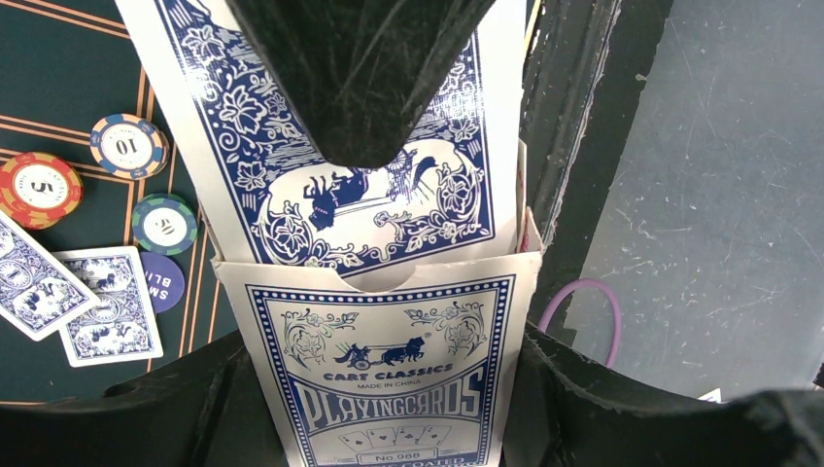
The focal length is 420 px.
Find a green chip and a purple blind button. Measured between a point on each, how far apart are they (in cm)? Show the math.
Green chip: at (163, 224), depth ≈ 28.0 cm
Purple blind button: at (160, 282), depth ≈ 29.8 cm
Offset in the image plane ≈ 4.3 cm
Depth offset = 29.8 - 28.0 = 1.8 cm
Distance = √(offset in the image plane² + depth offset²) = √(4.3² + 1.8²) = 4.7 cm
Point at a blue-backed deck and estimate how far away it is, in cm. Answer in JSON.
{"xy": [428, 224], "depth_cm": 8.8}
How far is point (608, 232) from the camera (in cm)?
38.7
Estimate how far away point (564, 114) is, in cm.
34.6
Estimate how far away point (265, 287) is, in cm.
8.2
